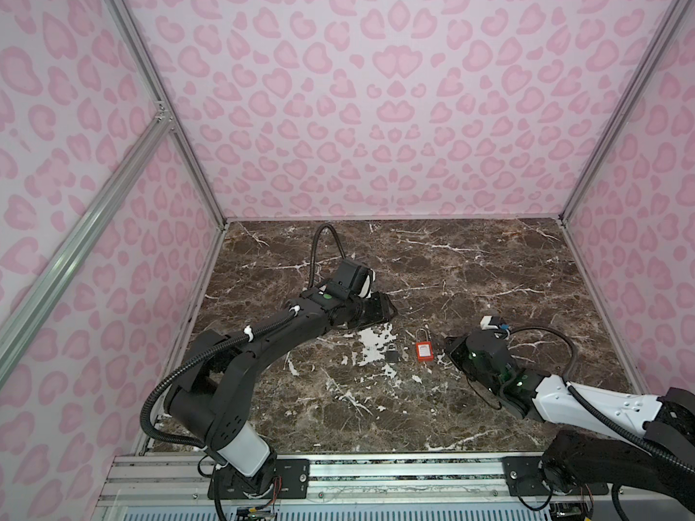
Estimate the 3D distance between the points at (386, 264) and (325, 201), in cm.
31.1
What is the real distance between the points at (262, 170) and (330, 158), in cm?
21.6
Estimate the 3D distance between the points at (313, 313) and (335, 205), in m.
0.674
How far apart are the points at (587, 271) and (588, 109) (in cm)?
48.6
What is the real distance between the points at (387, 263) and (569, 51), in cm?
71.2
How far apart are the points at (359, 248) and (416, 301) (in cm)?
25.7
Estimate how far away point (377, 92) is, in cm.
94.7
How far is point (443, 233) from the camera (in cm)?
119.0
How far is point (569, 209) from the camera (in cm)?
122.1
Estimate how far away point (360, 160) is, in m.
1.098
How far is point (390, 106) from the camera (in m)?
0.974
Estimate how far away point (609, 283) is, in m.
1.070
